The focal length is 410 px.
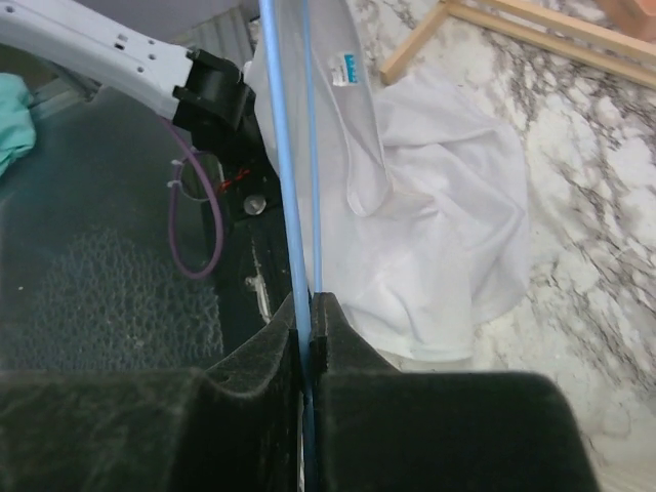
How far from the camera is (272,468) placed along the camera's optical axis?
0.065 meters

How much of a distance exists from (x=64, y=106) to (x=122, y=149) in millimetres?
190

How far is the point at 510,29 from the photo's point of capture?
1.609ft

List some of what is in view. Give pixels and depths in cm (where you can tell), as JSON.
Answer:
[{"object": "marble table", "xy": [605, 339], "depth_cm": 37.1}, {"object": "white t-shirt", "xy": [442, 215], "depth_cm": 43.1}, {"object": "blue hanger", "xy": [289, 185]}]

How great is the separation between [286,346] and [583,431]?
1.240 feet

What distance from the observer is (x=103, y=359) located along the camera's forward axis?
1.690 ft

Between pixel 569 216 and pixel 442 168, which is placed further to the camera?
pixel 442 168

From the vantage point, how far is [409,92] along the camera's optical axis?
51.9 centimetres

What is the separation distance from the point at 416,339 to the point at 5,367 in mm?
565

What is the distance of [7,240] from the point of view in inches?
25.17

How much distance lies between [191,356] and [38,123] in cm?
55.4

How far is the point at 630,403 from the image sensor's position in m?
0.350

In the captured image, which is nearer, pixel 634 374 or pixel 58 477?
pixel 58 477

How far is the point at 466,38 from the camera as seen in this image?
1.714ft

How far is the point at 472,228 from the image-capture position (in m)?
0.439

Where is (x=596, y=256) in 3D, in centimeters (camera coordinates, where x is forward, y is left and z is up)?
(39.6, -26.4, -0.9)

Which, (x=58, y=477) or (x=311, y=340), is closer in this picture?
(x=58, y=477)

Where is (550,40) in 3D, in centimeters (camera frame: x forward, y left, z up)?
(46.9, -26.0, 24.4)
